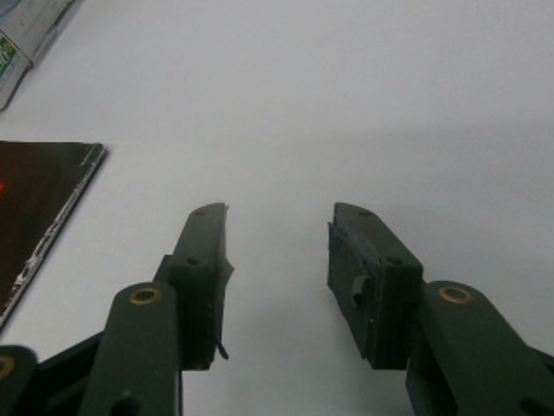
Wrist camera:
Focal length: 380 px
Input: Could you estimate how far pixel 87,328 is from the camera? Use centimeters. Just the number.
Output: 13.8
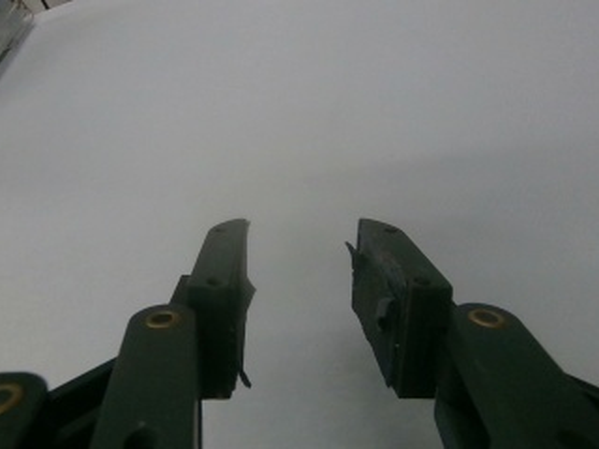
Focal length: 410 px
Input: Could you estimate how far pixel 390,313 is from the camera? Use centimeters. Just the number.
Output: 8.0
